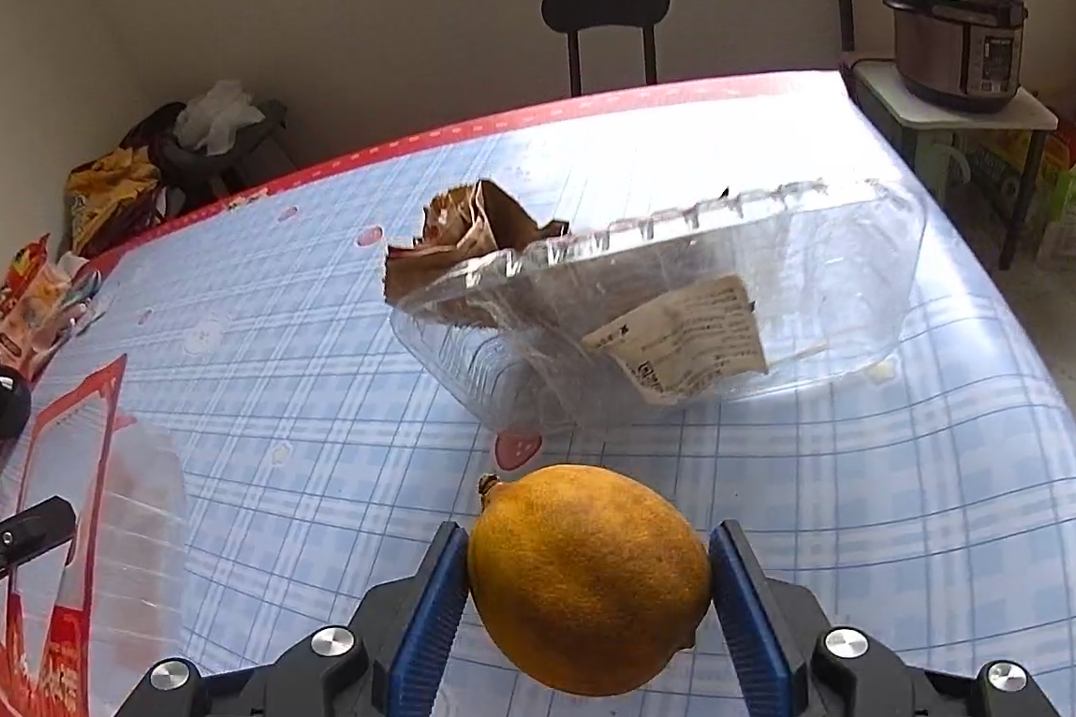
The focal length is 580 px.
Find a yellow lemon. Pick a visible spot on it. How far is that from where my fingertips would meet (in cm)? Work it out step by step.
Where the fingertips would meet: pixel (588, 543), depth: about 12.9 cm
Yellow lemon: pixel (588, 576), depth: about 9.9 cm
Ahead = object depth - fingertip depth = 9.9 - 12.9 = -3.0 cm
Right of the fingertips: about 0.0 cm
Down from the fingertips: about -0.2 cm
Straight-line distance = sqrt(ahead^2 + right^2 + down^2) = sqrt((-3.0)^2 + 0.0^2 + (-0.2)^2) = 3.0 cm
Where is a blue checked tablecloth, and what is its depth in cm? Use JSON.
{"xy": [306, 417], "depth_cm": 33.9}
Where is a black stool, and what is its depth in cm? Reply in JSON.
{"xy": [607, 14], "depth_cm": 83.4}
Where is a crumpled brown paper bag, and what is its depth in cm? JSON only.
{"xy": [464, 230], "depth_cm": 21.9}
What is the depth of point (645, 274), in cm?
18.3
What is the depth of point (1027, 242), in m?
1.112
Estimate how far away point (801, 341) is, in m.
0.217
